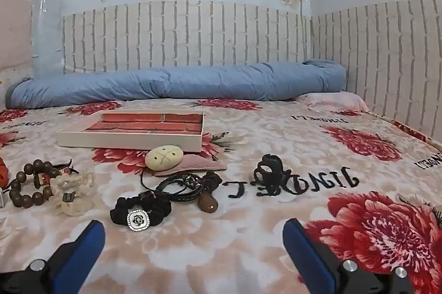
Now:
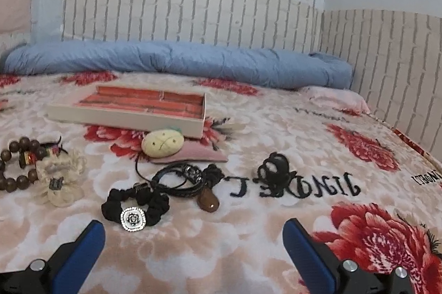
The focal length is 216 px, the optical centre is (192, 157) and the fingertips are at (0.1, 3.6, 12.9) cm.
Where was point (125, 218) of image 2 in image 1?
[131, 219]
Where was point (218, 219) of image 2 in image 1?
[217, 217]
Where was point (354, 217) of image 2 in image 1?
[353, 205]
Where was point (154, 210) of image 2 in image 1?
[157, 212]
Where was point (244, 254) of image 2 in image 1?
[241, 244]
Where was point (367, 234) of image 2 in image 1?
[366, 218]
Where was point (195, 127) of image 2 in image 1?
[194, 141]
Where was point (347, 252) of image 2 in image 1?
[345, 236]
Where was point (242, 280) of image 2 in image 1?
[240, 267]
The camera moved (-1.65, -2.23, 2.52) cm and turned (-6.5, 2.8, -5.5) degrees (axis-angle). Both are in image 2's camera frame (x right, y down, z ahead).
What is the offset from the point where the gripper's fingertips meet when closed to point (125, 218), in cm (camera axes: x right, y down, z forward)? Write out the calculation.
Match in image 1: (131, 219)
Lens distortion: small
Without the rotation = (131, 219) rotated by (6.5, -2.8, 5.5) degrees = (117, 187)
Parallax in y = 187 - 218 = -31 px
Pixels from centre = 187 - 157 = 30 px
Depth = (focal length * move down - pixels from centre * move ahead) / parallax = (216 * (-2.23) - 30 * 2.52) / (-31) = (-481.68 - 75.6) / (-31) = -557.28 / (-31) = 18.0 cm
Right of the camera ~ -5.9 cm
Down from the camera ~ 5.5 cm
From the fingertips = (right, down, depth) - fingertips = (-5.9, 5.5, 18.0) - (0.1, 3.6, 12.9) = (-6.0, 1.9, 5.1) cm
Would the fingertips close on that exact spot? no
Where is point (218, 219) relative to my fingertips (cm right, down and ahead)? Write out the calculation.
Match in image 1: (217, 217)
Lens distortion: small
Without the rotation = (217, 217) rotated by (6.5, -2.8, 5.5) degrees = (201, 193)
Parallax in y = 193 - 219 = -26 px
Pixels from centre = 193 - 157 = 36 px
Depth = (focal length * move down - pixels from centre * move ahead) / parallax = (216 * (-2.23) - 36 * 2.52) / (-26) = (-481.68 - 90.72) / (-26) = -572.4 / (-26) = 22.0 cm
Right of the camera ~ 2.7 cm
Down from the camera ~ 6.6 cm
From the fingertips = (right, down, depth) - fingertips = (2.7, 6.6, 22.0) - (0.1, 3.6, 12.9) = (2.6, 3.0, 9.1) cm
Would the fingertips close on that exact spot? no
